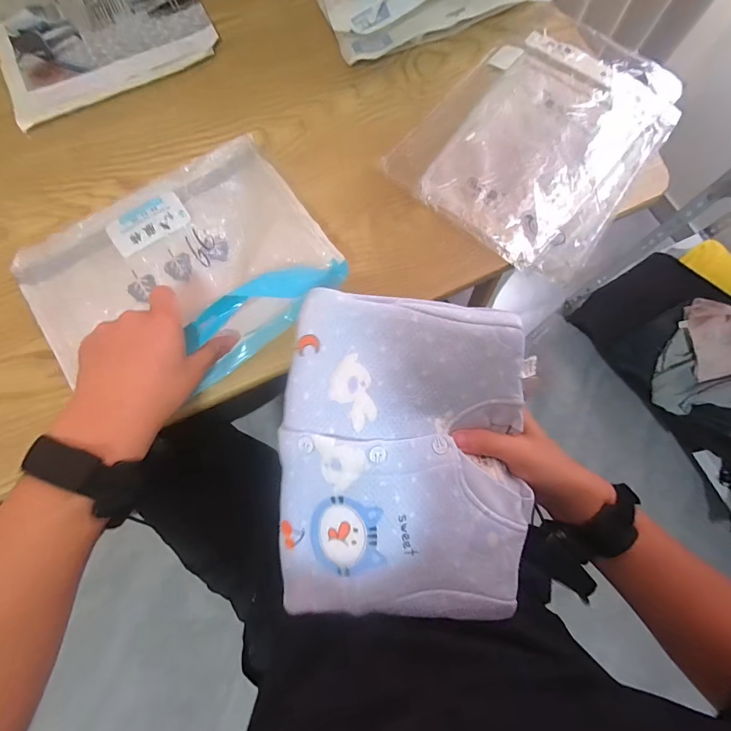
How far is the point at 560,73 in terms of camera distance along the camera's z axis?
465 millimetres

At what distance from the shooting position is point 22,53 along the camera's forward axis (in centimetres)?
49.2

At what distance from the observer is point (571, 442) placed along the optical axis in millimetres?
1081

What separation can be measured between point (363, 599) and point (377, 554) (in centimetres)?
3.9

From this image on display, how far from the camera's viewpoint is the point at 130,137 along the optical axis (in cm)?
45.0

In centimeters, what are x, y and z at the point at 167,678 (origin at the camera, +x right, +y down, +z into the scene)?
(-50.6, 80.0, 96.6)

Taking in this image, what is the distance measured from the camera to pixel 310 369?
0.304 meters

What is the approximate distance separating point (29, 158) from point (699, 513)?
1576 millimetres

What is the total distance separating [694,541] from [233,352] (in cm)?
132.3

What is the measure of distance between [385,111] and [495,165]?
0.149 meters

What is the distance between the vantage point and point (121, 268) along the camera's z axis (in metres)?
0.399

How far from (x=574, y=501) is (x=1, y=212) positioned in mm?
669

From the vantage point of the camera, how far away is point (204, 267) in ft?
1.321

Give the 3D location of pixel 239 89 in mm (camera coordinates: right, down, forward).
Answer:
(-158, -344, 471)

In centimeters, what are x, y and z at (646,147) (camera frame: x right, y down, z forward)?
(32.7, -25.4, 43.9)

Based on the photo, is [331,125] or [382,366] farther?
[331,125]

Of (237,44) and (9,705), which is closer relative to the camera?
(9,705)

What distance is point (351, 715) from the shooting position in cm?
26.0

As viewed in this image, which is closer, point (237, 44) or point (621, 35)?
point (237, 44)

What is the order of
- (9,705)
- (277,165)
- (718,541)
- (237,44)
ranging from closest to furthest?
(9,705)
(277,165)
(237,44)
(718,541)

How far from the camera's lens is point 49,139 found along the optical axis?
44.9 centimetres

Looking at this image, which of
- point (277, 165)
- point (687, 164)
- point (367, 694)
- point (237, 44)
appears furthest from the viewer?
point (687, 164)

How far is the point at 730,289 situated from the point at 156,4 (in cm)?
132.6
